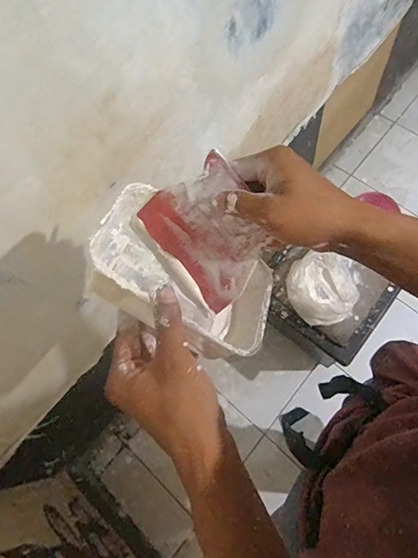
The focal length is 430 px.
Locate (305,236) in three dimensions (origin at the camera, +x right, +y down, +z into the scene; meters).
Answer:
(0.077, -0.034, 0.333)

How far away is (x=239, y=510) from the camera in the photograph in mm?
332

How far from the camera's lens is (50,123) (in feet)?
1.400

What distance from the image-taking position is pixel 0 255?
509 mm

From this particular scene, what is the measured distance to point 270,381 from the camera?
1.336m

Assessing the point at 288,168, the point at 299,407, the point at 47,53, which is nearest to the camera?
the point at 288,168

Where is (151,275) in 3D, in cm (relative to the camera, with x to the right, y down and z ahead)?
(-5.3, -0.6, 40.4)

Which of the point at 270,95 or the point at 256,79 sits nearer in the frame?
the point at 256,79

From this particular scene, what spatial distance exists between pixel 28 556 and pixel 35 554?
0.024 m

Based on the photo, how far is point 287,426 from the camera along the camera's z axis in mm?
1306

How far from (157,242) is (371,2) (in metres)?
0.846

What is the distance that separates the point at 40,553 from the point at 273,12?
106.9 centimetres

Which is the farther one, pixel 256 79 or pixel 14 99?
pixel 256 79

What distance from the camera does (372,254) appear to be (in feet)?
1.126

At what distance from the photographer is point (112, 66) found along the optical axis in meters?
0.439

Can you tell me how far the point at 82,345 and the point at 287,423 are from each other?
0.738 m

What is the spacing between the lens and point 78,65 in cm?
40.5

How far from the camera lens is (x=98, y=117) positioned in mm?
475

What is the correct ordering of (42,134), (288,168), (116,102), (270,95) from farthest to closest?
1. (270,95)
2. (116,102)
3. (42,134)
4. (288,168)

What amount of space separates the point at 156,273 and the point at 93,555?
903 millimetres

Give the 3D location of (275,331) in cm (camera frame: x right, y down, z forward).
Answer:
(20.4, 15.5, 133.9)

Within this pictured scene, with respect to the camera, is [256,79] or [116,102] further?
[256,79]

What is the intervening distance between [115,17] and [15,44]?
0.370 feet
